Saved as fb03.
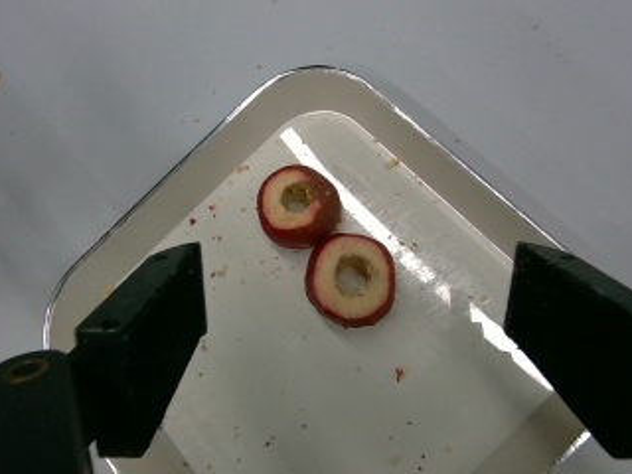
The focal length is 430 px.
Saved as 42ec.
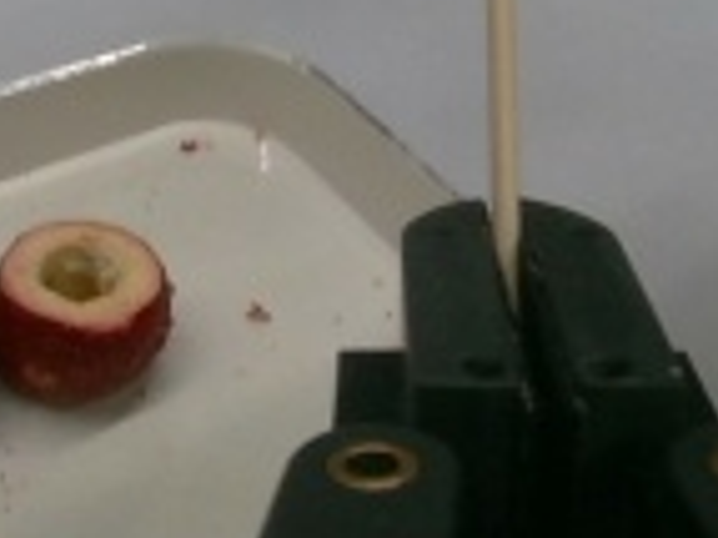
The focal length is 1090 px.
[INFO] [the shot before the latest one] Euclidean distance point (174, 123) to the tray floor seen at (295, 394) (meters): 0.121
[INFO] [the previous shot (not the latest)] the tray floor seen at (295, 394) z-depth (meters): 0.147
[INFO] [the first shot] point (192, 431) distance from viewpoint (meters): 0.151
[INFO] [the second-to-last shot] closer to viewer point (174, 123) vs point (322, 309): point (322, 309)
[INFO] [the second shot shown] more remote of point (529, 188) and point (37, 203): point (529, 188)
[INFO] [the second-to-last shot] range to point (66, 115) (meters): 0.194
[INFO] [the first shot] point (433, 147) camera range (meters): 0.142
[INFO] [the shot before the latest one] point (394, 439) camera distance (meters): 0.139
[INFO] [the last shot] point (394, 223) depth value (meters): 0.229
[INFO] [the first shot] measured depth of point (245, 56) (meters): 0.184
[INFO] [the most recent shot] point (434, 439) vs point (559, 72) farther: point (559, 72)
